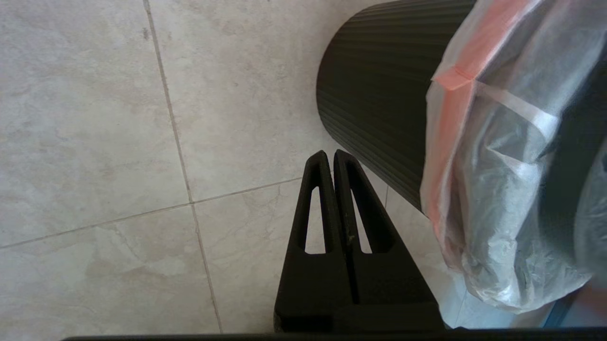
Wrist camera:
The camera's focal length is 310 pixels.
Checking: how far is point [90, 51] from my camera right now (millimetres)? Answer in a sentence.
From the lens, point [90, 51] is about 279 millimeters away.
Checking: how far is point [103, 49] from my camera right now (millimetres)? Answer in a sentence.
From the lens, point [103, 49] is about 282 millimeters away.
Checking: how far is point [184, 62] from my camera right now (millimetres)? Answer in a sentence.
From the lens, point [184, 62] is about 314 millimeters away.
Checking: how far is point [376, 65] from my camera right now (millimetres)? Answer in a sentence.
From the lens, point [376, 65] is about 271 millimeters away.
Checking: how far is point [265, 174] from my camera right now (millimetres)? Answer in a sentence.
From the lens, point [265, 174] is about 407 millimeters away.
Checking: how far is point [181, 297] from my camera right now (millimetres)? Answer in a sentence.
From the lens, point [181, 297] is about 434 millimeters away.
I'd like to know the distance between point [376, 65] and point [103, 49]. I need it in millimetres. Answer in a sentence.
From point [376, 65] to point [103, 49] it is 248 millimeters.
